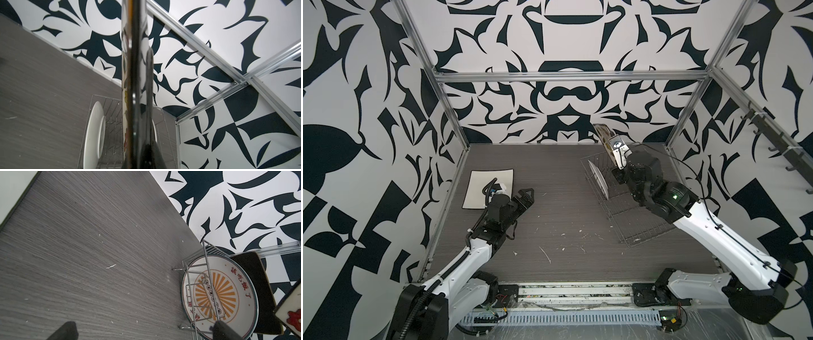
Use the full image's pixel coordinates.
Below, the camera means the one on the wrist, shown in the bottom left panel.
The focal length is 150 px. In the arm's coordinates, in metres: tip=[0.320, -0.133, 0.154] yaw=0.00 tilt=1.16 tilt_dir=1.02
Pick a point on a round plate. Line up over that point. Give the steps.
Round plate: pixel (221, 298)
Spot straight below the gripper: (48, 326)
Error right in the image ≈ 0.333 m
Error up in the image ≈ 0.049 m
Image right, in the arm's axes = (cos(yaw), sin(yaw)) = (cos(0.00), sin(0.00)) = (1.000, 0.000)
Image up, in the arm's axes = (-sin(yaw), cos(yaw)) = (0.000, 1.000)
Move = error right · image right + error up · image up = 0.333 · (1.000, 0.000) + 0.049 · (0.000, 1.000) = (0.333, 0.049) m
New position = tip + move = (0.320, -0.133) + (0.333, 0.049) = (0.653, -0.084) m
Distance to move = √(0.333² + 0.049²) = 0.337 m
Lined up before moving (within 0.02 m)? 0.337 ≥ 0.02, so no
